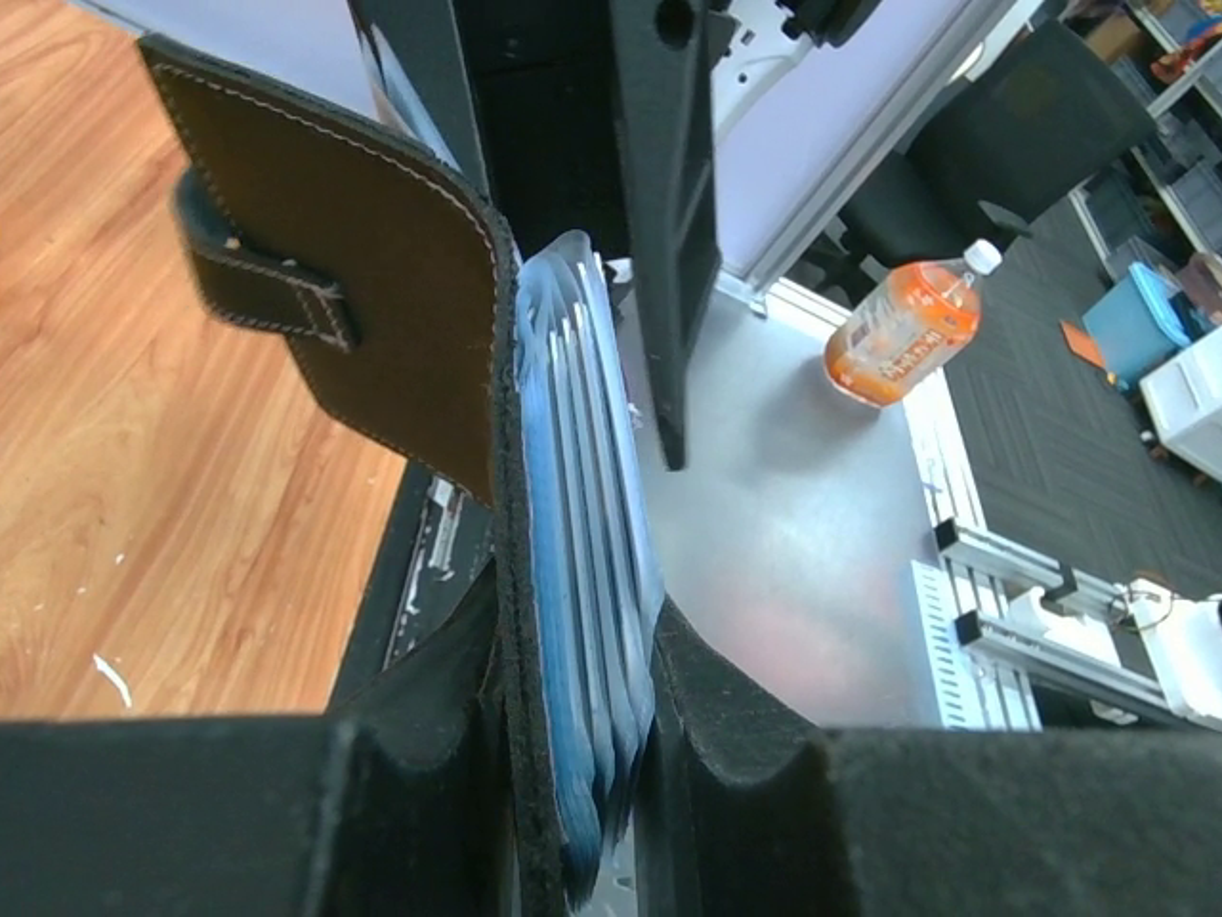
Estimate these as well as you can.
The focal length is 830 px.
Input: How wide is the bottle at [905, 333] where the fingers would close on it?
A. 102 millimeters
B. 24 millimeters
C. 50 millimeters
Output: A
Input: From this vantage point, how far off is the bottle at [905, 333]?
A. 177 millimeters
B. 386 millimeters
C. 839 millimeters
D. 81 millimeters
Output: C
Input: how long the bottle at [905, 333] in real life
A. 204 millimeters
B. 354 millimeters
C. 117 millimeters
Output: A
